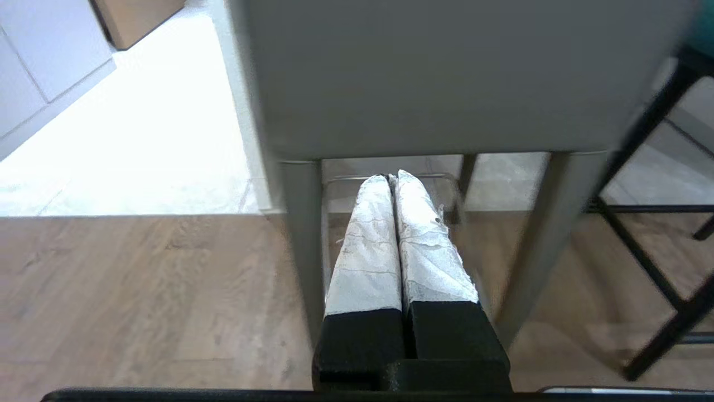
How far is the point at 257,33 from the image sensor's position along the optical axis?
299 mm

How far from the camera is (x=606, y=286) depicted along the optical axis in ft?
3.02

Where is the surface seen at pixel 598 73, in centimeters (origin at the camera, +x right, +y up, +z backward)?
(22.3, 12.4, -33.4)

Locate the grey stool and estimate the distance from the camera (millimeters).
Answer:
(446, 72), 329 millimeters

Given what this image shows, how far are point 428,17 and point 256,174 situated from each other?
817 millimetres

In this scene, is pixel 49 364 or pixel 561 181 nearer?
pixel 561 181

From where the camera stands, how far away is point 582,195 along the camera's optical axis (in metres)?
0.45

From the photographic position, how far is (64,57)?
1608 millimetres

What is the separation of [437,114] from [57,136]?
1.70 metres

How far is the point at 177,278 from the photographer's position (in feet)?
3.08

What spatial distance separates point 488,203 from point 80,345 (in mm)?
1143

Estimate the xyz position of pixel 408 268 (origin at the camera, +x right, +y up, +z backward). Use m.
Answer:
(0.012, -0.016, -0.092)

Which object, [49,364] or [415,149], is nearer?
[415,149]

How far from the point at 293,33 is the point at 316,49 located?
0.02 meters

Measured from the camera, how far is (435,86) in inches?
13.34

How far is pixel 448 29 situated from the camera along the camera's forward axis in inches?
11.91

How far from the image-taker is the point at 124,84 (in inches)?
71.14

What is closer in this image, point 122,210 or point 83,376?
point 83,376
